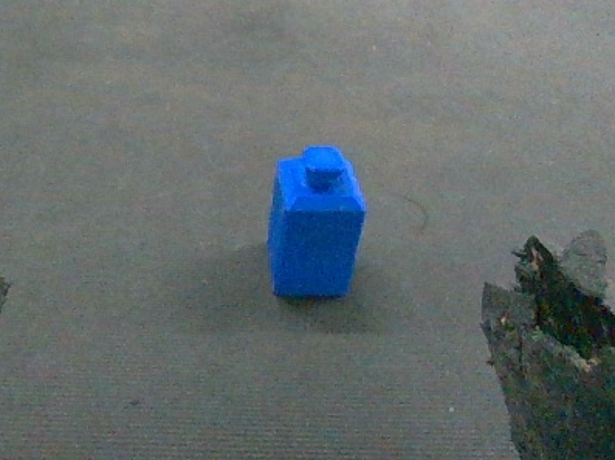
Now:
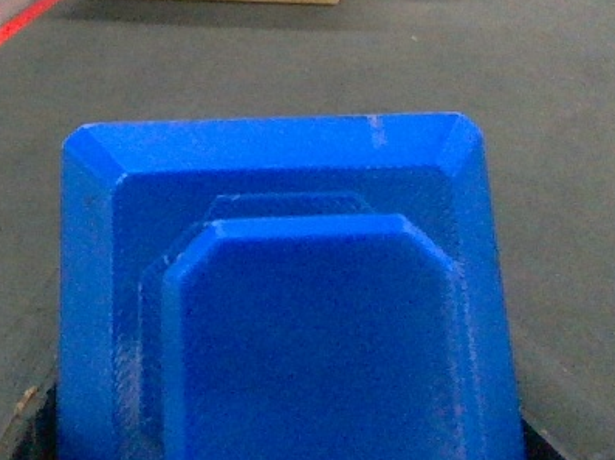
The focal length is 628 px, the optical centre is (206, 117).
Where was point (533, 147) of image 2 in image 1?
[401, 10]
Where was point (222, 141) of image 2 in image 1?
moved
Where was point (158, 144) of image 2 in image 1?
moved
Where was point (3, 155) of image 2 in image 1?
out of view
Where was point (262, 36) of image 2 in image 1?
out of view
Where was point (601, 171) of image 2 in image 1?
[451, 22]
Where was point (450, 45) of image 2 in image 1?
out of view
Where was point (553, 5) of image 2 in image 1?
out of view
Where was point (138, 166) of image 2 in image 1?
moved
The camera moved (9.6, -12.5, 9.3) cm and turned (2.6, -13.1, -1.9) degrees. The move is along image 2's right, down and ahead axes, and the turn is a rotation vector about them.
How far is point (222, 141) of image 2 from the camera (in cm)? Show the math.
Same point in image 1: it moved, so can't triangulate
Depth by eye ≈ 7.0 cm
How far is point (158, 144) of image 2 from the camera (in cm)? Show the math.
Same point in image 1: it moved, so can't triangulate
Depth by eye ≈ 6.9 cm
